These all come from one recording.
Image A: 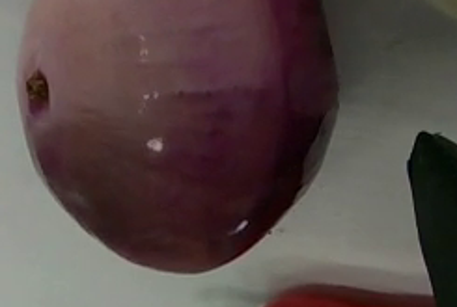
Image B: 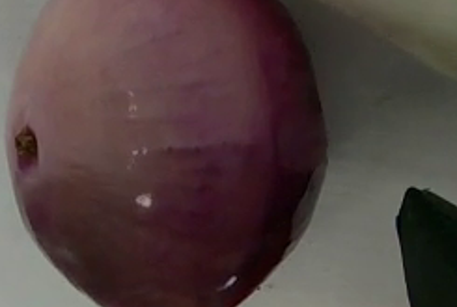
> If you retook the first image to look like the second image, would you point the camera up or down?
Up
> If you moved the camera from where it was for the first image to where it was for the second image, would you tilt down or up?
Up
